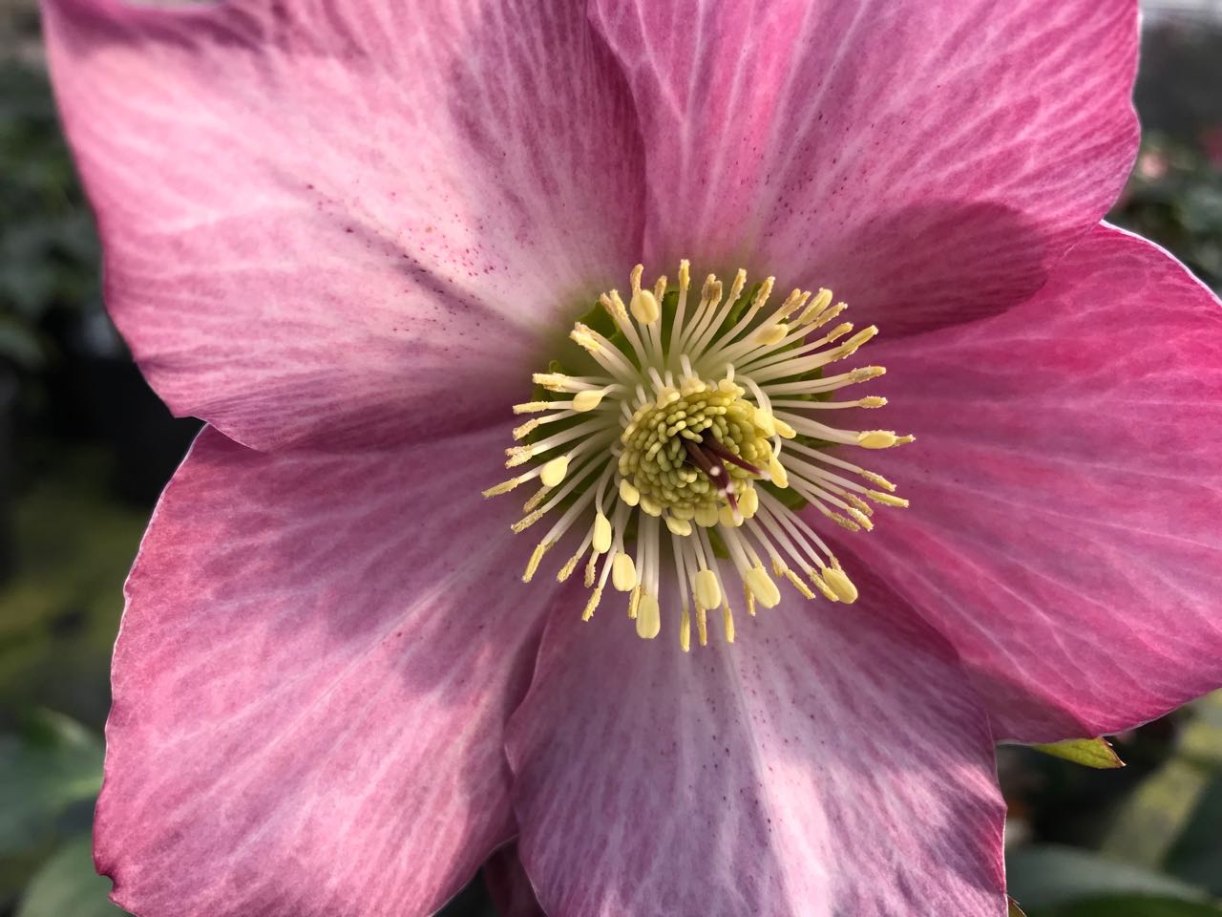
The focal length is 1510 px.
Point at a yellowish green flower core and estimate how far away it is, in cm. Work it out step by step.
Pixel: (701, 453)
Opposite edges: (524, 573), (876, 331)
Size in pixels = √((876 − 524)² + (573 − 331)²) = 427 px
True size ≈ 2.8 cm
Depth = focal length × true size ÷ size in pixels = 1510 × 2.8 ÷ 427 = 9.9 cm
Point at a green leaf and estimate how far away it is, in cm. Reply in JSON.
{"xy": [1085, 752], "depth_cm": 9.7}
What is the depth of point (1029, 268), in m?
0.089
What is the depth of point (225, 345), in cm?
8.4
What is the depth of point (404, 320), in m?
0.089
